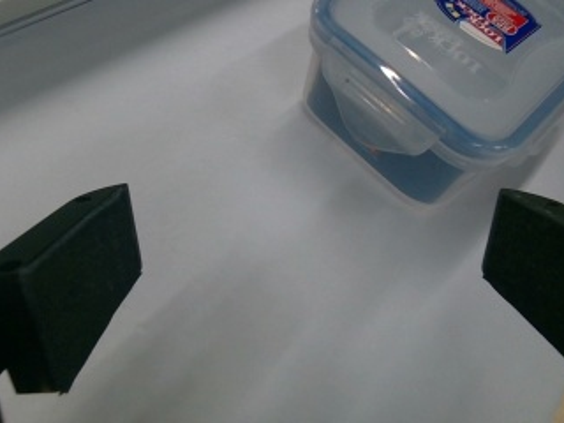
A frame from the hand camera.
How far is the container at pixel (457, 87) from me, looking through this camera in cm? -> ~12.9 centimetres
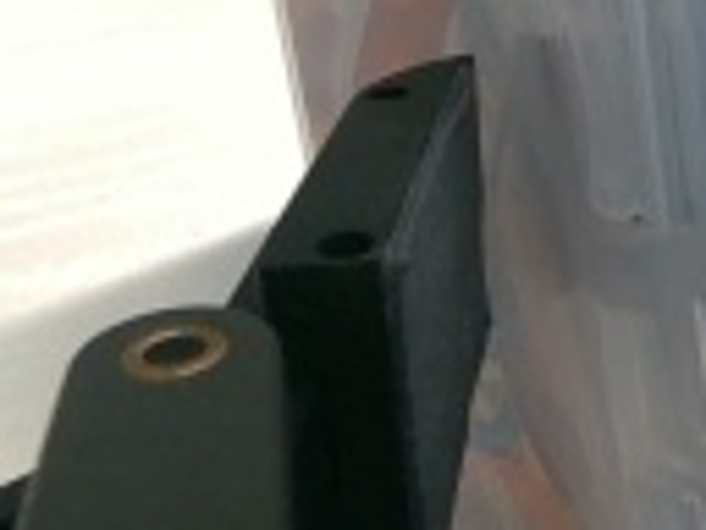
How far is the point at (234, 173) from me, looking through this camera in cm? -> ~19.7 centimetres
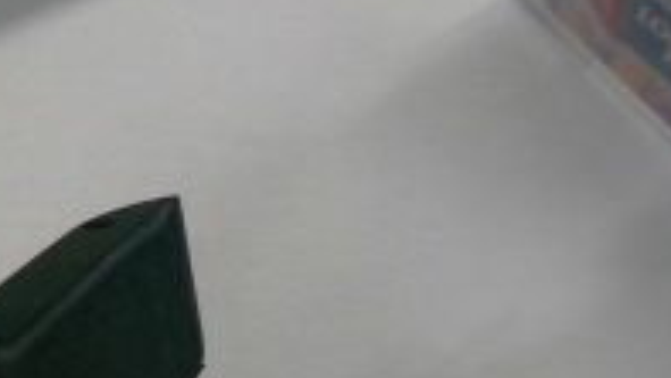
How far is the point at (1, 304) from me, looking through this camera in cm? -> ~7.8 centimetres
